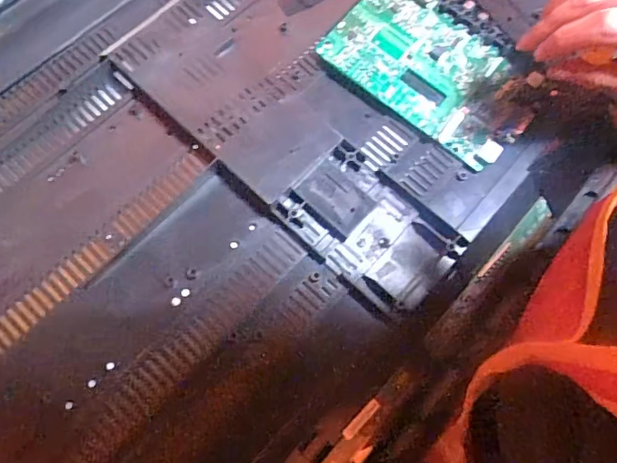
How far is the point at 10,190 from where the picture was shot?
1.083 feet

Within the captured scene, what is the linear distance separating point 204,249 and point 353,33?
18.8 centimetres

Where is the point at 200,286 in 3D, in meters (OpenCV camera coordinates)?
(-0.067, 0.034, 0.322)

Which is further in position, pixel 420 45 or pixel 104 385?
pixel 420 45

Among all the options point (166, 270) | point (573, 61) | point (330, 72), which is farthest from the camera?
point (330, 72)

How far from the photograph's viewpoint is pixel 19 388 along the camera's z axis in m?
0.297

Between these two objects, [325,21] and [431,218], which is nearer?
[431,218]

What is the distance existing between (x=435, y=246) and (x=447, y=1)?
18.7 cm

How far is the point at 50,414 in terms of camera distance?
29.5 cm

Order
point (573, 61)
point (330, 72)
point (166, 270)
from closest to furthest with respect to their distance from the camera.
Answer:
point (573, 61), point (166, 270), point (330, 72)

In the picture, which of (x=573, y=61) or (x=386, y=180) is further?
(x=386, y=180)

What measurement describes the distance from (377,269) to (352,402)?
83 mm

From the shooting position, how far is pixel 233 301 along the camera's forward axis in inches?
12.54

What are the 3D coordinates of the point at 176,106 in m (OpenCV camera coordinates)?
(-0.087, -0.082, 0.334)

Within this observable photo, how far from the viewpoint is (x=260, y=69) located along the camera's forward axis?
1.182ft

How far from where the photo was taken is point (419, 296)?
0.330 meters

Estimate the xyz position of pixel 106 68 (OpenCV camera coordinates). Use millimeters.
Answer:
(-139, -112, 350)

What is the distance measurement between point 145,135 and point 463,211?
0.728 ft

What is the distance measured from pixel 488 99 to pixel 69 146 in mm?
293

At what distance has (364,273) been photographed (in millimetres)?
327

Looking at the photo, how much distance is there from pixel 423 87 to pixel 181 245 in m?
0.203

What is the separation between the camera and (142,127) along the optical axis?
0.348 m

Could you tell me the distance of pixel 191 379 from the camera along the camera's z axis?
30.1 centimetres
